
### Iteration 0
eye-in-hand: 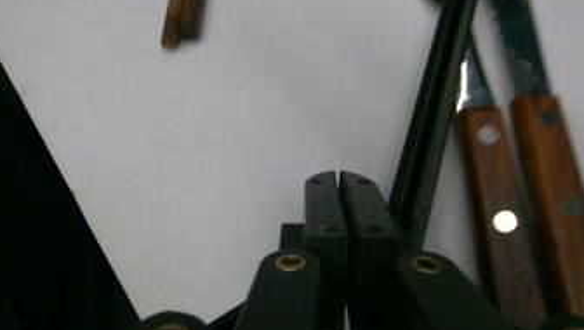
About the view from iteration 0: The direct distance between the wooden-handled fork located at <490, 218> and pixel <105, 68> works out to 14.8 cm.

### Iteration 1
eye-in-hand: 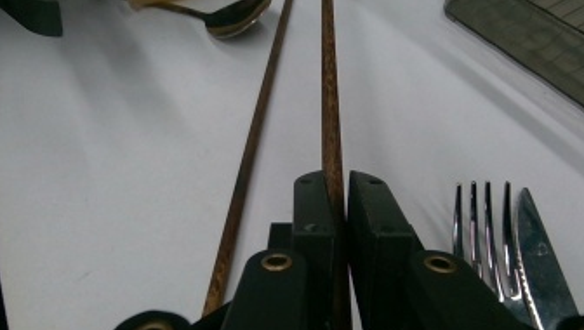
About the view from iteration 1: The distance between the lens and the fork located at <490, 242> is 14.6 cm.
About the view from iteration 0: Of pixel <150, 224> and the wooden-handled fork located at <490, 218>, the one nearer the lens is the wooden-handled fork located at <490, 218>.
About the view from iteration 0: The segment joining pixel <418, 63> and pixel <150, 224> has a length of 10.8 cm.
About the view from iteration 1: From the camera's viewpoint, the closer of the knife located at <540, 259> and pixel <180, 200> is the knife located at <540, 259>.
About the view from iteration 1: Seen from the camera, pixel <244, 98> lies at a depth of 20.3 cm.
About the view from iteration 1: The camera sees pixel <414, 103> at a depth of 18.9 cm.
